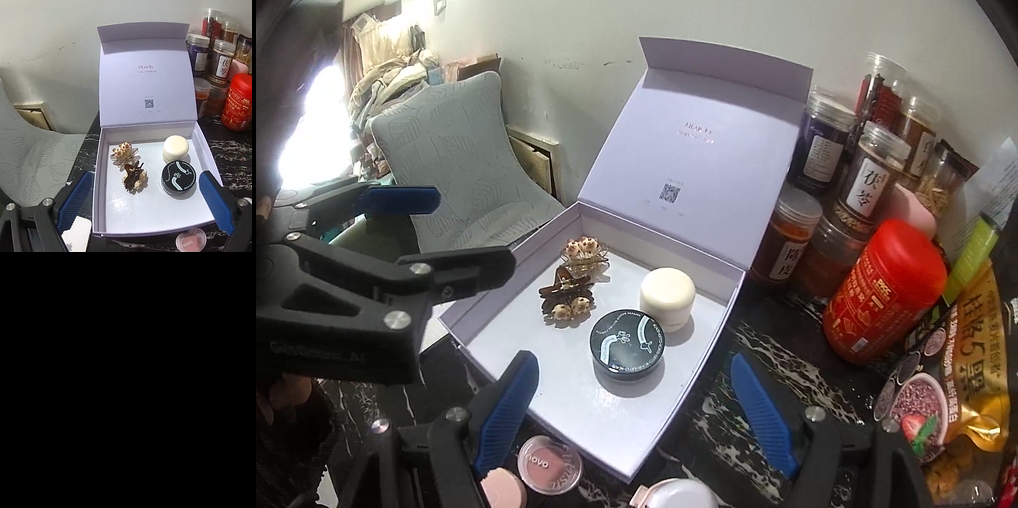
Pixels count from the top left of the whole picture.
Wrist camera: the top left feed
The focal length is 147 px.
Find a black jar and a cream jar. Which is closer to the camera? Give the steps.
Black jar: at (178, 178), depth ≈ 26.3 cm
Cream jar: at (176, 148), depth ≈ 29.0 cm
Depths: 26.3 < 29.0
Closer to the camera: black jar
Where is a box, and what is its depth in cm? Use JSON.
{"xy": [148, 225], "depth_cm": 22.9}
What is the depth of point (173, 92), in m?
0.330
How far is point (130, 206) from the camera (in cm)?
25.5
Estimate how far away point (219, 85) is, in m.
0.366
